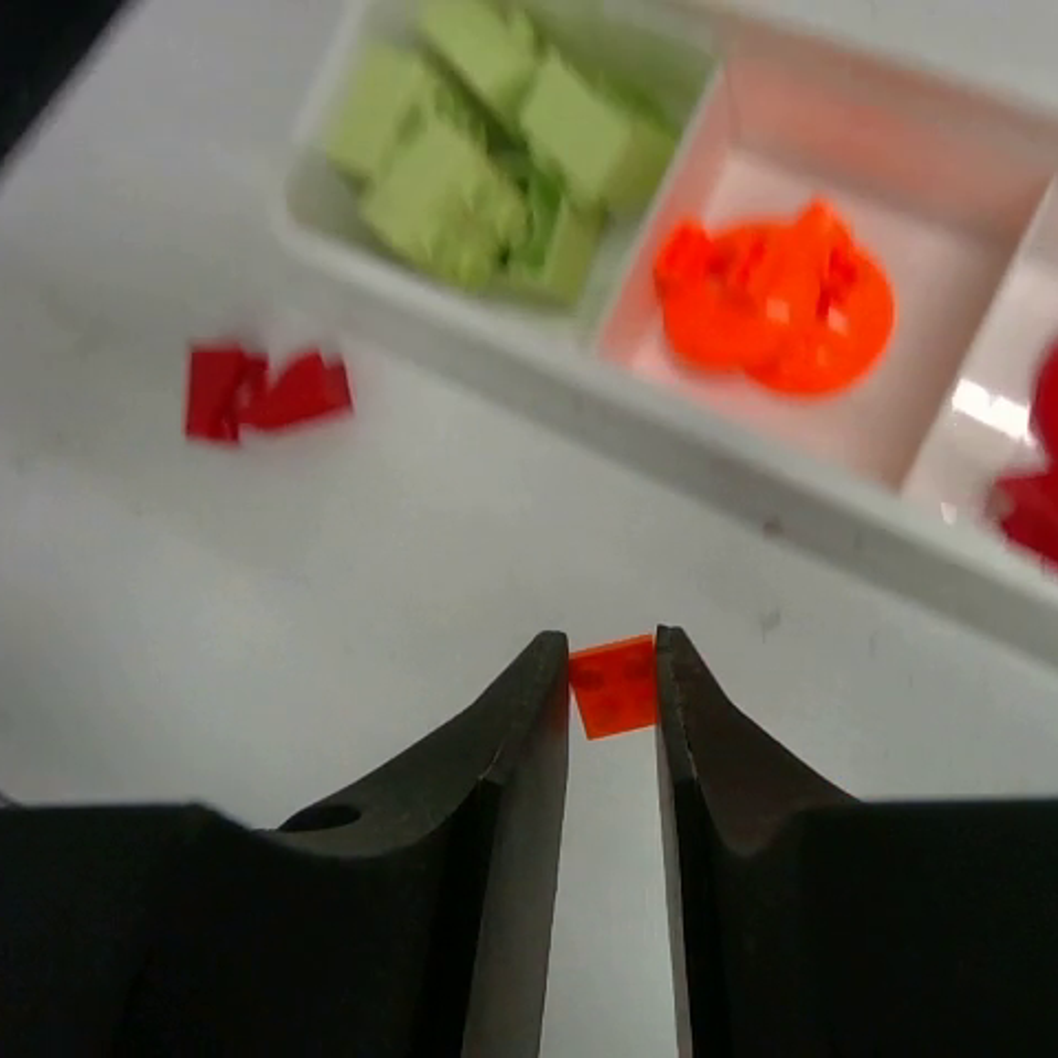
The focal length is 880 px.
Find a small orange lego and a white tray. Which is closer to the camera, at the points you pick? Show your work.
Small orange lego: pixel (611, 677), depth ~ 14.3 cm
White tray: pixel (851, 122), depth ~ 21.8 cm
Depths: 14.3 < 21.8
Closer to the camera: small orange lego
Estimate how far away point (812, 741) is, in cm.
24.9
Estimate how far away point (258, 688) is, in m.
0.289
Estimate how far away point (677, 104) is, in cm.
24.3
